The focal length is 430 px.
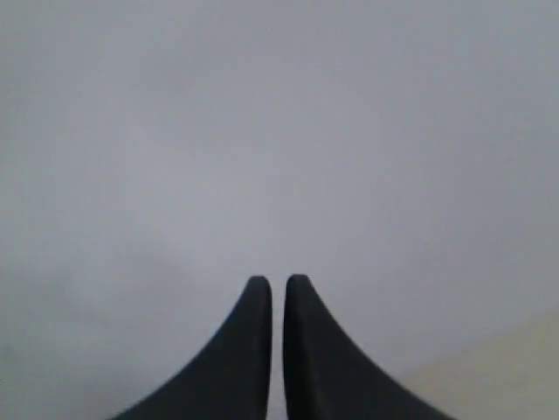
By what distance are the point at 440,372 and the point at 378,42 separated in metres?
0.483

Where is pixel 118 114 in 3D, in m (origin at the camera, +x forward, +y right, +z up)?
(0.614, -0.227, 0.110)

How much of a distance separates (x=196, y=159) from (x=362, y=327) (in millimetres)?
353

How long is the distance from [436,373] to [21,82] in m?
0.732

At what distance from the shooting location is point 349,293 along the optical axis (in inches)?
25.41

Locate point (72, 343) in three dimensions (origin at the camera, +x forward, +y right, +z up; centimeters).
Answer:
(67.7, -32.1, -23.6)

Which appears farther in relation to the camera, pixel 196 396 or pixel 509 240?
pixel 509 240

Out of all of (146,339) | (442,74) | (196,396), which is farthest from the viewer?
(146,339)

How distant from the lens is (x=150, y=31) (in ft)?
1.941

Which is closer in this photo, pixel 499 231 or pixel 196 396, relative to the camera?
pixel 196 396

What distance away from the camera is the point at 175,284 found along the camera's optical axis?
2.141 ft

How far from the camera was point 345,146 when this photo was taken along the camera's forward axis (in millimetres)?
609

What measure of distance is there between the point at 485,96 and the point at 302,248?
0.328 meters

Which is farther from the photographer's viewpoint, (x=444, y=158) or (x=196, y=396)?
(x=444, y=158)

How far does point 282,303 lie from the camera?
0.322 ft

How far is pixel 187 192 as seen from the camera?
0.630 metres

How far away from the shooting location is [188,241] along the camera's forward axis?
0.641 m

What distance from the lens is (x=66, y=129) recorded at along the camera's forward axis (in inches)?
24.43

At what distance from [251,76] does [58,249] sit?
384 millimetres

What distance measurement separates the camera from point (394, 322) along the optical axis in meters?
0.651

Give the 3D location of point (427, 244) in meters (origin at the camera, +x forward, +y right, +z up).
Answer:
(0.628, 0.217, -0.077)

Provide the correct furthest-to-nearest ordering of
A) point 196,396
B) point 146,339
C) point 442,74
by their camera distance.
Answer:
1. point 146,339
2. point 442,74
3. point 196,396

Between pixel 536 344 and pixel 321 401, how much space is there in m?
0.672
